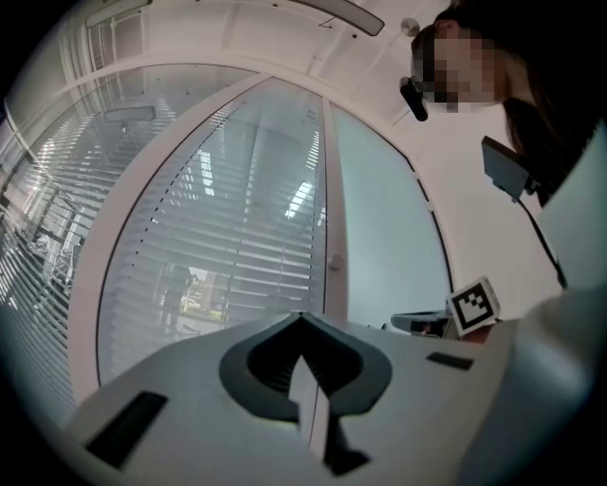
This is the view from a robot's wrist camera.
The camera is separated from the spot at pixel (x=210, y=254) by 22.3 centimeters.
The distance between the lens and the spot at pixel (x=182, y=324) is 16.9 centimeters.
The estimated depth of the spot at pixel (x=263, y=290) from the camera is 24.2 centimeters.
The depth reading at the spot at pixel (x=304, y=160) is 39.7 centimeters.
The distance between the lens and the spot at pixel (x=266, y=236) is 27.8 centimeters.
